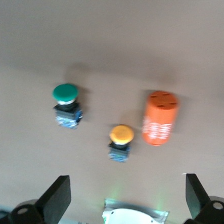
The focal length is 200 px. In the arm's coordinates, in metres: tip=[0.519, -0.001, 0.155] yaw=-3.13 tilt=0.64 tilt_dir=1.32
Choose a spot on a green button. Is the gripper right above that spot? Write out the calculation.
Green button: at (67, 103)
Going straight down, the gripper lands at: (154, 75)
Error right in the picture ≈ -0.134 m
Error up in the picture ≈ -0.043 m
Picture right, in the arm's axes = (cos(yaw), sin(yaw)) = (cos(-3.13), sin(-3.13)) = (-1.000, -0.012)
Picture up, in the arm's axes = (-sin(yaw), cos(yaw)) = (0.012, -1.000)
Move = error right × picture right + error up × picture up = -0.134 × (-1.000, -0.012) + (-0.043) × (0.012, -1.000) = (0.133, 0.045) m
Goal = tip + move = (0.519, -0.001) + (0.133, 0.045) = (0.652, 0.044) m
Distance to move = √(0.133² + 0.045²) = 0.140 m
Lined up (within 0.02 m)? 0.140 ≥ 0.02, so no
